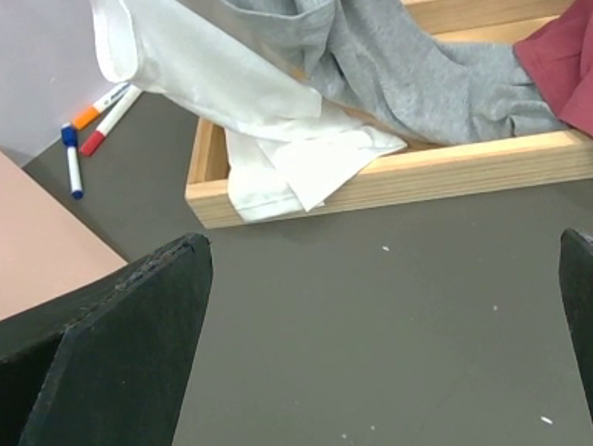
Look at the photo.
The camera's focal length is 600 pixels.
Pixel [198, 316] and pixel [94, 149]: which one is nearer to the camera?
Between pixel [198, 316] and pixel [94, 149], the one closer to the camera is pixel [198, 316].

Pixel [443, 406] and pixel [2, 94]: which one is nearer to the camera?
Between pixel [443, 406] and pixel [2, 94], the one closer to the camera is pixel [443, 406].

Pixel [455, 249] and pixel [292, 39]: which one is nearer to the camera?
Between pixel [455, 249] and pixel [292, 39], the one closer to the camera is pixel [292, 39].

From the camera, how far is pixel [526, 174]? Roughly is fine.
The depth at pixel [526, 174] is 499 mm.

Length of the straight line joining pixel [198, 316] and pixel [526, 174]? Roughly is fine.
Pixel [526, 174] lies at a distance from pixel [198, 316] of about 419 mm.

